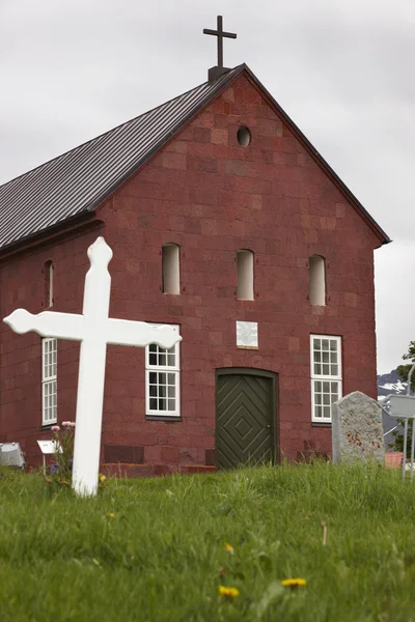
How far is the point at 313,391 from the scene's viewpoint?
93.0 feet

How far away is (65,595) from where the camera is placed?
24.2ft

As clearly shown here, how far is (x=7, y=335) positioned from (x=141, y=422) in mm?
5571

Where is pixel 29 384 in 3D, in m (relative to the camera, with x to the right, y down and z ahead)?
(-4.10, 1.68, 28.83)

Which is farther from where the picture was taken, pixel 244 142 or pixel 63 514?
pixel 244 142

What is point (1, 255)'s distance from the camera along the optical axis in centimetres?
3033

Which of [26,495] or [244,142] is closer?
[26,495]

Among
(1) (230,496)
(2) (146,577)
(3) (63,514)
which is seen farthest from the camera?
(1) (230,496)

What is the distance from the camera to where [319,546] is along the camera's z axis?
29.9ft

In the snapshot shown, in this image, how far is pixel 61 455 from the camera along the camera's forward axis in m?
13.8

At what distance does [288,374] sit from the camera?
28.0 m

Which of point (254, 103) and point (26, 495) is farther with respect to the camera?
point (254, 103)

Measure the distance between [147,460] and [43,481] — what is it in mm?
12858

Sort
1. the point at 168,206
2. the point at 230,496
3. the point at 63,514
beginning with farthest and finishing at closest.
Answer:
the point at 168,206
the point at 230,496
the point at 63,514

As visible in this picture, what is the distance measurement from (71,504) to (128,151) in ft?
62.2

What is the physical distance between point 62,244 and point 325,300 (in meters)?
6.14

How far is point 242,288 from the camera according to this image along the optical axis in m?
28.2

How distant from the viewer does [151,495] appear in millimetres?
13227

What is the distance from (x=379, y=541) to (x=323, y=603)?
229 centimetres

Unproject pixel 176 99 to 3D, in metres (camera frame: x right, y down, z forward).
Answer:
(-0.76, -5.23, 30.88)

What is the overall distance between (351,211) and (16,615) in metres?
23.4

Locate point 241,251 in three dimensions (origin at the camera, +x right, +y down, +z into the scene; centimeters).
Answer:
(76, -134, 2816)

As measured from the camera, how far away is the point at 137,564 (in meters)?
8.57
